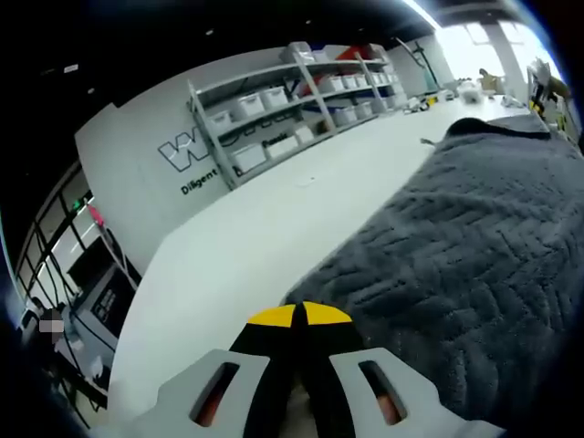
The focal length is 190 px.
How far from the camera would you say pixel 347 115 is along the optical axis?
8.841ft

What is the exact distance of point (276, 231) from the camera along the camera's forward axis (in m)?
0.261

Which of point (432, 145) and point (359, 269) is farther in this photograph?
point (432, 145)

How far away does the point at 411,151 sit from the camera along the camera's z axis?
29.9 centimetres

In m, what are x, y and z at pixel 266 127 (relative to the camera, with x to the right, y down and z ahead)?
(-0.422, -1.336, 2.599)

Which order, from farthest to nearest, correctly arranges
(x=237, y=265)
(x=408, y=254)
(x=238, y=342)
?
(x=237, y=265) → (x=408, y=254) → (x=238, y=342)

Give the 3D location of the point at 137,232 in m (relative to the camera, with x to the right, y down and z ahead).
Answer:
(-2.010, 0.176, 1.844)

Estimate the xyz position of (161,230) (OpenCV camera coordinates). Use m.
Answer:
(-1.731, 0.154, 2.051)

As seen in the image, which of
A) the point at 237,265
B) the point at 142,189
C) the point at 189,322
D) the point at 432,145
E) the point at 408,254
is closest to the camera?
the point at 408,254

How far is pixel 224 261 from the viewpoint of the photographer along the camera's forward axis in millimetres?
251

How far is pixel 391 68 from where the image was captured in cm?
321.1

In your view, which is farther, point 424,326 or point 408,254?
point 408,254

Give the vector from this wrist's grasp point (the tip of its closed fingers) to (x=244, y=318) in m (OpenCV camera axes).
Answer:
(-0.039, 0.031, 0.013)

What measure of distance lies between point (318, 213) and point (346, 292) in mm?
145

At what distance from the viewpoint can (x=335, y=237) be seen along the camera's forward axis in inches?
7.30

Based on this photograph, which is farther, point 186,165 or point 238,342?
point 186,165

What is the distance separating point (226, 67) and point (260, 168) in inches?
71.22

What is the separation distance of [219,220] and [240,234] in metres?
0.206

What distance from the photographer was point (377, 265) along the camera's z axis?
126 millimetres

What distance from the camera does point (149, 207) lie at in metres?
1.933

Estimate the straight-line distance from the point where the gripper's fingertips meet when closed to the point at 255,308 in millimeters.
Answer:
43

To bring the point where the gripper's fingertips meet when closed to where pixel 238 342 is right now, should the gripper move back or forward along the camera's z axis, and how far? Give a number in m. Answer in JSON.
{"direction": "back", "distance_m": 0.054}

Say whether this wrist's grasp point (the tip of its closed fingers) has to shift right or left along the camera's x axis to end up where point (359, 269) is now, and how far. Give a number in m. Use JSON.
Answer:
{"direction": "right", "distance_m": 0.049}

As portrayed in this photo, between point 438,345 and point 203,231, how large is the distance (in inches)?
20.60

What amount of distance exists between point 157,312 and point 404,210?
332mm

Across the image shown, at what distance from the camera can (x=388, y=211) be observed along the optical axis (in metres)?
0.176

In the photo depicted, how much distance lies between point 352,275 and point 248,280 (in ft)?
0.350
